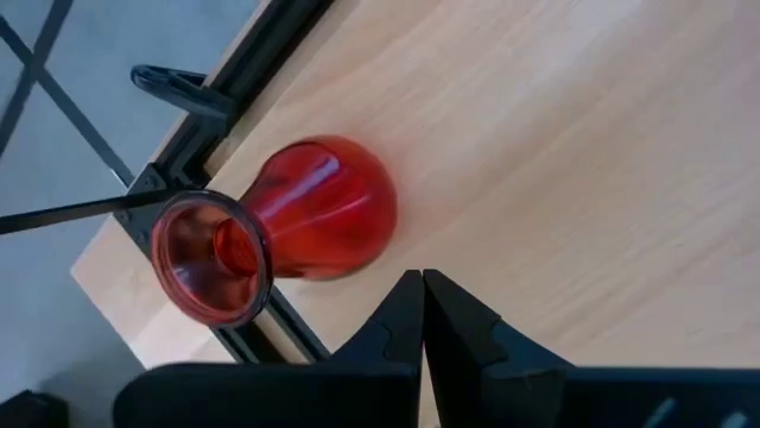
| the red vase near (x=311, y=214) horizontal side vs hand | Left |
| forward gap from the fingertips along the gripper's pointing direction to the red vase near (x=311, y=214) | 0.05 metres |
